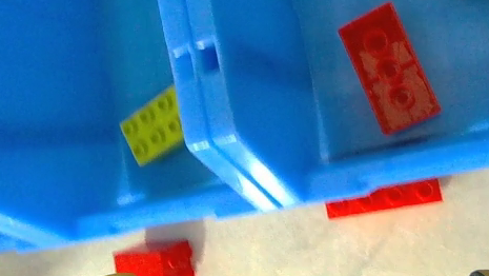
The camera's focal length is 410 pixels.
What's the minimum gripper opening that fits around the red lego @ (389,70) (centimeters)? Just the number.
3.1

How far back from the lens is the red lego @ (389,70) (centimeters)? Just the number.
22.1

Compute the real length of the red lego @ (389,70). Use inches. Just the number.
2.5

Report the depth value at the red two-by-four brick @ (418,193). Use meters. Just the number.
0.216

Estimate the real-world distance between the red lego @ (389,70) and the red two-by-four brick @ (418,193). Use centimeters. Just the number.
6.7

